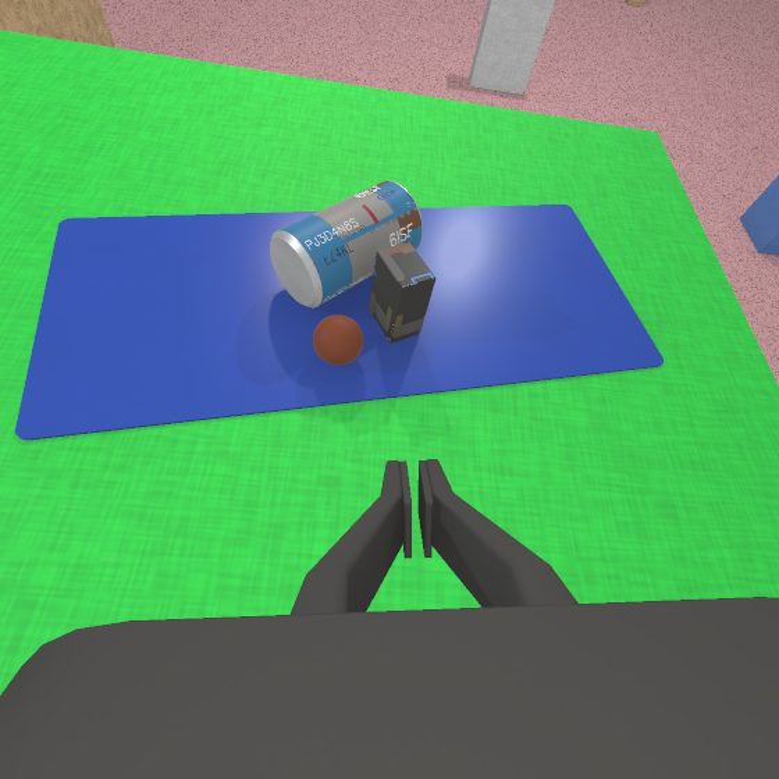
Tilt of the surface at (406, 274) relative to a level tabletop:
0 degrees
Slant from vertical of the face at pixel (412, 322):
0 degrees
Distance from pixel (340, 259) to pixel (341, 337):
65 millimeters
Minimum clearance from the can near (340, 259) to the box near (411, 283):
13 millimeters
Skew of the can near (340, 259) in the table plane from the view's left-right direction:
43 degrees
